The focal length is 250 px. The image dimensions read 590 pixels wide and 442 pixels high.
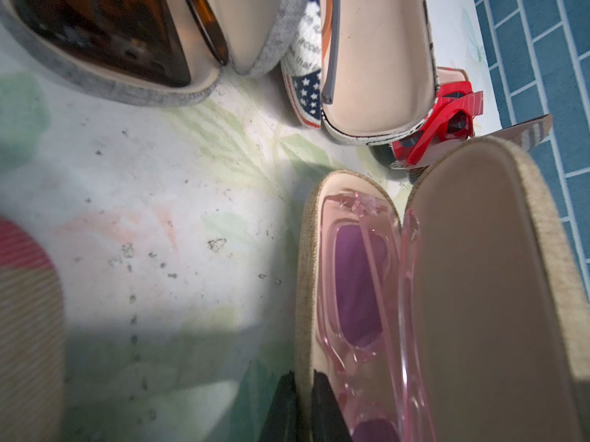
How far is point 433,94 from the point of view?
0.426 ft

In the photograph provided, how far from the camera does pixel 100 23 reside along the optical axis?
0.071 m

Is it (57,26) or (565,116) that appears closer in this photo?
(57,26)

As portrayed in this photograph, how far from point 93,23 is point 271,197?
0.072 meters

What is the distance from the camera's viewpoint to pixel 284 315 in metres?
0.104

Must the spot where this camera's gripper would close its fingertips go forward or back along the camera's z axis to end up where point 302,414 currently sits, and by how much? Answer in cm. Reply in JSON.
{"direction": "back", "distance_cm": 1.9}

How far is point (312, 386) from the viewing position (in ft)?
0.257

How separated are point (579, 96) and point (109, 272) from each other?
600 millimetres

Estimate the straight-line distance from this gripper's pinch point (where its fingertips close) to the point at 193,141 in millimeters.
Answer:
94

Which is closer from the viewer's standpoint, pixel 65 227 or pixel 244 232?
pixel 65 227

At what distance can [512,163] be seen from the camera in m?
0.081

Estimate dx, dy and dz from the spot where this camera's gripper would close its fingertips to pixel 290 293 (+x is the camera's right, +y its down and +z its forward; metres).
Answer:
(-0.006, -0.025, 0.016)

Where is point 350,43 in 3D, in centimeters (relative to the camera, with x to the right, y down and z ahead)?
(3.0, -8.8, 13.5)

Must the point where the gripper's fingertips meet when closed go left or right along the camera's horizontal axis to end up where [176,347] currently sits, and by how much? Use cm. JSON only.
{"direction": "left", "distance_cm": 4.2}

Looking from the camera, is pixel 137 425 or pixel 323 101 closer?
pixel 137 425

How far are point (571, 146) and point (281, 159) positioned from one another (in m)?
0.511

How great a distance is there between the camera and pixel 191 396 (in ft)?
0.263

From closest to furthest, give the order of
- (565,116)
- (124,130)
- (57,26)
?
(57,26), (124,130), (565,116)

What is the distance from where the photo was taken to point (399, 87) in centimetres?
13.3

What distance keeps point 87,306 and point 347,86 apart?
0.454ft

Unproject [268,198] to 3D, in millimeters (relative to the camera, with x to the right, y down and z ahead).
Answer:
(-12, -9, 111)

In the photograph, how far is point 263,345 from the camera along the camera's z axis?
0.097 metres

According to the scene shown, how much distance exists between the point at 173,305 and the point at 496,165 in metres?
0.120

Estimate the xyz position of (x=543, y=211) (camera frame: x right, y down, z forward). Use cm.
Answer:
(7.6, -0.3, 7.3)

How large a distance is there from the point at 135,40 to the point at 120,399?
9.6 centimetres

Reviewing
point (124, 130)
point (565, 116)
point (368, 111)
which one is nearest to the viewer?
point (124, 130)

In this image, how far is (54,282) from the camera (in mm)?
67
